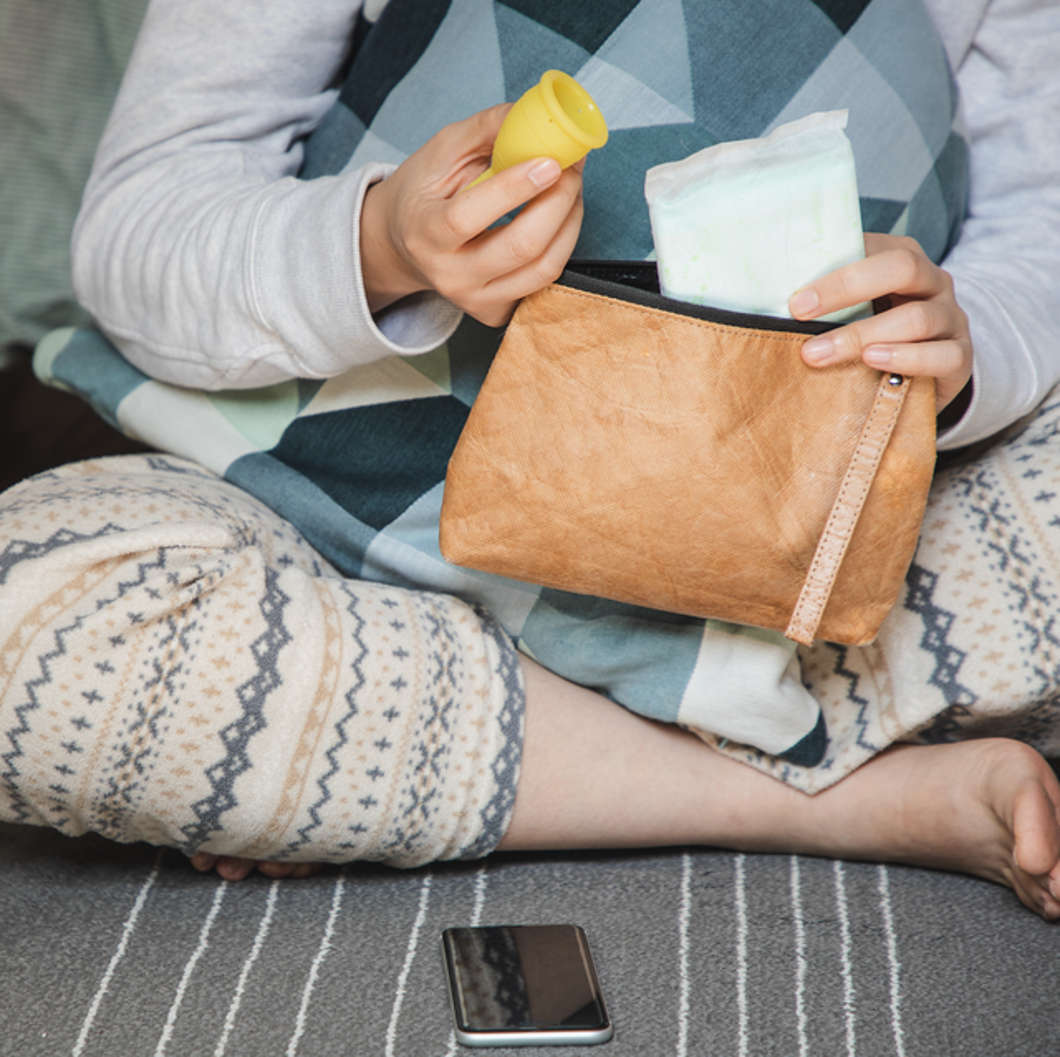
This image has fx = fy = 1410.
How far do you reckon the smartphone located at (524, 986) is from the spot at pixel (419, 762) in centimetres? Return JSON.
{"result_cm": 11.5}

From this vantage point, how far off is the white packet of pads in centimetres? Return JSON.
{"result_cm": 58.1}

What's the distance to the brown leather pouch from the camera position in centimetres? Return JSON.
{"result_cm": 60.4}

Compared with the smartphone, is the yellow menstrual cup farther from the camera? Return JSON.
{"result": false}

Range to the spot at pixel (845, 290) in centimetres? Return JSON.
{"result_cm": 58.6}

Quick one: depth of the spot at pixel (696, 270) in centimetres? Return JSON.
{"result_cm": 59.3}

